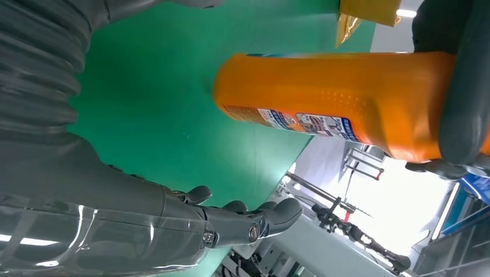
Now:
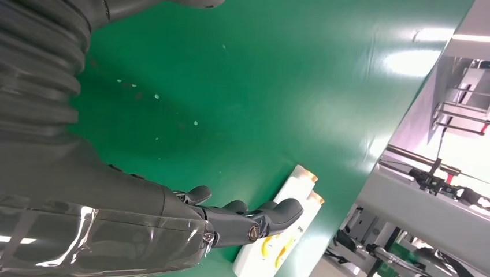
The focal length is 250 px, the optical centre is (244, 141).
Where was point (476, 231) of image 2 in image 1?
[354, 266]
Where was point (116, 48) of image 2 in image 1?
out of view
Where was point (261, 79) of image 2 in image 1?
[96, 97]
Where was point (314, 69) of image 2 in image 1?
[178, 97]
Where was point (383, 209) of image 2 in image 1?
[285, 242]
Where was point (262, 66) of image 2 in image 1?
[97, 82]
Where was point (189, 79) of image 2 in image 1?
out of view
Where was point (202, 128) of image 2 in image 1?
out of view
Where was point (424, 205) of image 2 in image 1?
[318, 240]
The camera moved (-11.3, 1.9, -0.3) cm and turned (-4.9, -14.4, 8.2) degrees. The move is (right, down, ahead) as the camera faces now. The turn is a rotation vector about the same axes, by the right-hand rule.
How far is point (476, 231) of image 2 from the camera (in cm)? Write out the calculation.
Match in image 1: (354, 266)
Lens distortion: small
Without the rotation = (354, 266) rotated by (4.9, 14.4, -8.2) degrees = (452, 235)
Shift in x = 452 - 476 = -24 px
Pixels from centre = 452 - 244 = 208 px
Depth = (focal length * move right - pixels from centre * move ahead) / shift = (250 * (-11.3) - 208 * (-0.3)) / (-24) = (-2825 - (-62.4)) / (-24) = -2762.6 / (-24) = 115.1 cm
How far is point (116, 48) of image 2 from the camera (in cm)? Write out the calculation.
Match in image 1: out of view, so can't triangulate
Depth by eye ≈ 18.0 cm
